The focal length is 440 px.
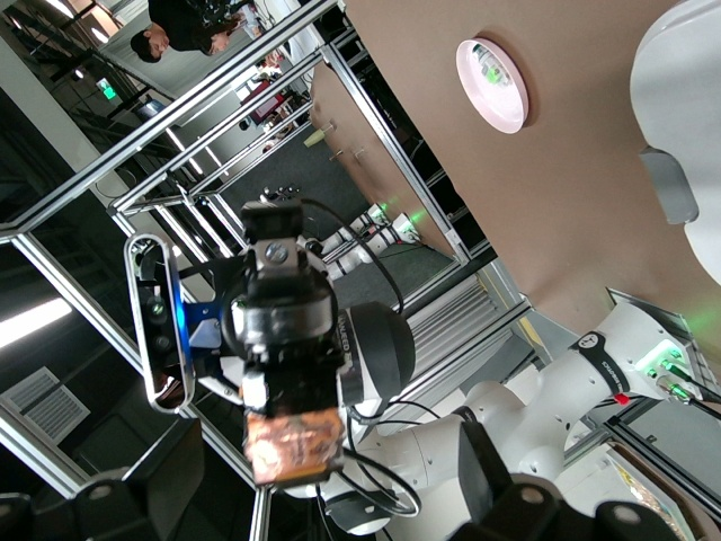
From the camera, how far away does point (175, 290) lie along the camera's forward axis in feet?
0.91

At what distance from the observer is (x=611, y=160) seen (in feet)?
2.09

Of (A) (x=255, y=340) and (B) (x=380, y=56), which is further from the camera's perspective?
(B) (x=380, y=56)

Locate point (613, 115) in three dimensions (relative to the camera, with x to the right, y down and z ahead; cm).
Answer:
(33.2, -20.8, 57.4)

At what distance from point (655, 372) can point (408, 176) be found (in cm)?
149.4

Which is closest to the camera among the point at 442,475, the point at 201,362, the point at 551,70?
the point at 201,362

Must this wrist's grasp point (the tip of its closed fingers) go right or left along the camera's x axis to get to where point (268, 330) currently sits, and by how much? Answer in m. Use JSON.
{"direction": "left", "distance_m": 0.039}

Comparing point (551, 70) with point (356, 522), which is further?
point (551, 70)

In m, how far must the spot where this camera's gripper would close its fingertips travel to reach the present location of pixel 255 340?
0.09

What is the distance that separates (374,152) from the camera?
2.35m

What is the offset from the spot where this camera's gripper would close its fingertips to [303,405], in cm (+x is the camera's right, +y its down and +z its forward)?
(-2.2, 1.3, 7.4)

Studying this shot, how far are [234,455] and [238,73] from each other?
4.082 feet

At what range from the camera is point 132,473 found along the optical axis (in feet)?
0.37

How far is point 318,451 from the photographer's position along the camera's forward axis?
0.788ft

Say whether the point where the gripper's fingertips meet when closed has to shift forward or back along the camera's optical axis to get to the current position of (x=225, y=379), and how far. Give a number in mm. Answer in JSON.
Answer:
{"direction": "forward", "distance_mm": 127}

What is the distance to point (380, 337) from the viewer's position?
0.37m

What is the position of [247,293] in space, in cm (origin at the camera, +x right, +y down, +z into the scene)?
(-6.4, 1.2, 24.1)

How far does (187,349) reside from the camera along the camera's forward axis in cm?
27.9

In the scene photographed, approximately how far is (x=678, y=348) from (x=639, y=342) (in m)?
0.06

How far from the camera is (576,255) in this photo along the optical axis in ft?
3.10

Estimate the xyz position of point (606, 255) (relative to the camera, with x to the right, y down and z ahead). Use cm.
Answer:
(46.3, -3.2, 82.4)

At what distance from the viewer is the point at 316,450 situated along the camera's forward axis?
0.24 meters

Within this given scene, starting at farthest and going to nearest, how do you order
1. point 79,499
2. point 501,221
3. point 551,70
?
point 501,221
point 551,70
point 79,499

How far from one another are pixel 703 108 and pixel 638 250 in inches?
20.69

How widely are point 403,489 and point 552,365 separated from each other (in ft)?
1.35

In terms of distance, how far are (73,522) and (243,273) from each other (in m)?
0.17

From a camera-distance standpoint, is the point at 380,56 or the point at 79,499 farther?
the point at 380,56
